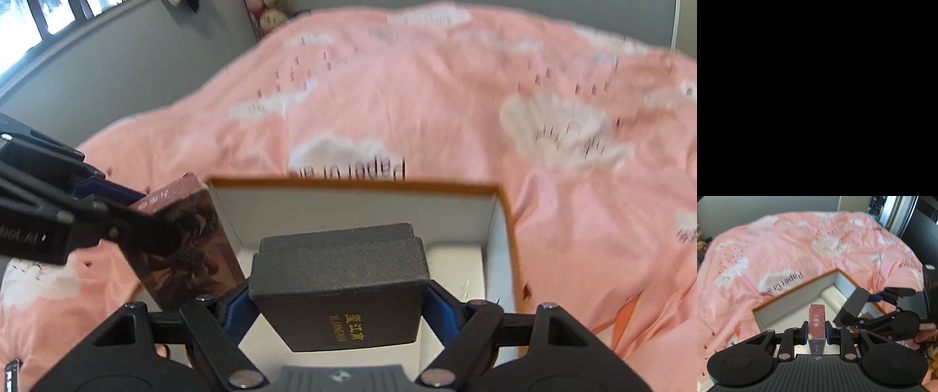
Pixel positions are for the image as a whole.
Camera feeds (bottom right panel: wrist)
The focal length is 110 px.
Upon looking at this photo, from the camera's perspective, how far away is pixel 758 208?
3.639ft

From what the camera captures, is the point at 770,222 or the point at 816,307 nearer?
the point at 816,307

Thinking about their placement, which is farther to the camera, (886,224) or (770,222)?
(886,224)

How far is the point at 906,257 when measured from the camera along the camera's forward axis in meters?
0.501

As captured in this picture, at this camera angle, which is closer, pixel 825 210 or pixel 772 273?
pixel 772 273

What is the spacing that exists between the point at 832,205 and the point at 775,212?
101.2 centimetres

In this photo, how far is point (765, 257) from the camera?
0.398 meters

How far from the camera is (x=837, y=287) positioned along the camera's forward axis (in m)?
0.419

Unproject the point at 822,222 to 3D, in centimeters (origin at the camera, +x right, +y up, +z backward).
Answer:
(3.8, 56.9, -73.9)

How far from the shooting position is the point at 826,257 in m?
0.519

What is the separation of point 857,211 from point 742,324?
257.5 centimetres

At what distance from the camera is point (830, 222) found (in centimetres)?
73.6

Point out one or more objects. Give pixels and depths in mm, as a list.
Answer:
- open orange box [795, 288]: 303 mm
- pink cloud-print bedspread [787, 248]: 420 mm
- dark grey textured box [855, 304]: 184 mm
- slim red carton [817, 321]: 132 mm

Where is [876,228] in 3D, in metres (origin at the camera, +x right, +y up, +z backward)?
(0.528, 0.607, -0.768)

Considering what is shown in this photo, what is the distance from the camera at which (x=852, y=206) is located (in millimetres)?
1604

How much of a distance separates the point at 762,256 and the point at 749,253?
0.090 meters

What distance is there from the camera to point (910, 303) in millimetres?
127

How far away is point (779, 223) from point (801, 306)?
2.373 ft
